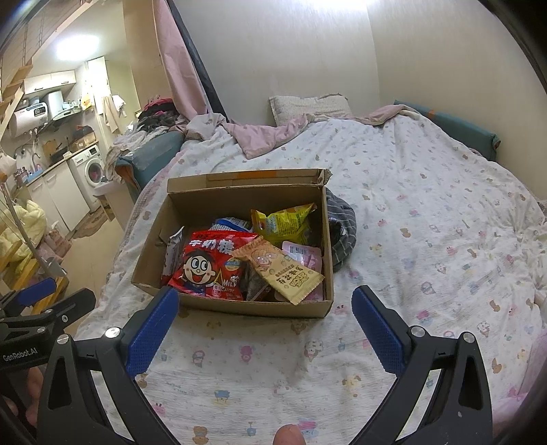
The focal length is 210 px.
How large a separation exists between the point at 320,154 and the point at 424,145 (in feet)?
1.687

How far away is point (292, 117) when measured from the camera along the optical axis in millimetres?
1348

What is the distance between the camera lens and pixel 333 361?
21.8 centimetres

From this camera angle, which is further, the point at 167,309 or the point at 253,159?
the point at 253,159

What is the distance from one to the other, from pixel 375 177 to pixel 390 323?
0.571 meters

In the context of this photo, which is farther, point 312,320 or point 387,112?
point 387,112

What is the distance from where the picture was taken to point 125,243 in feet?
1.683

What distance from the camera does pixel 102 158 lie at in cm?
219.2

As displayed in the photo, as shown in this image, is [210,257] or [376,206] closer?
[210,257]

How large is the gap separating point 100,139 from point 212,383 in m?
3.273

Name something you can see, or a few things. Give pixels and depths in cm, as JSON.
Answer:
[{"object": "snacks", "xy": [211, 265], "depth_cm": 28.7}, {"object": "cardboard box", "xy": [239, 306], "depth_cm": 24.8}, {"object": "bed", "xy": [427, 240], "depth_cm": 32.0}]

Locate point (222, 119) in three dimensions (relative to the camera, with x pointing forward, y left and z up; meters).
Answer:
(1.017, 0.231, 0.584)

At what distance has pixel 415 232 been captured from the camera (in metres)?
0.344

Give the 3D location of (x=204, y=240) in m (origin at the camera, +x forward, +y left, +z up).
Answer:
(0.304, 0.089, -0.018)

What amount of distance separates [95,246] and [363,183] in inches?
80.84

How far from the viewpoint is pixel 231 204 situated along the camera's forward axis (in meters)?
0.369

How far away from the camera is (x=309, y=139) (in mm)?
832

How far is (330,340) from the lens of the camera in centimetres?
24.4
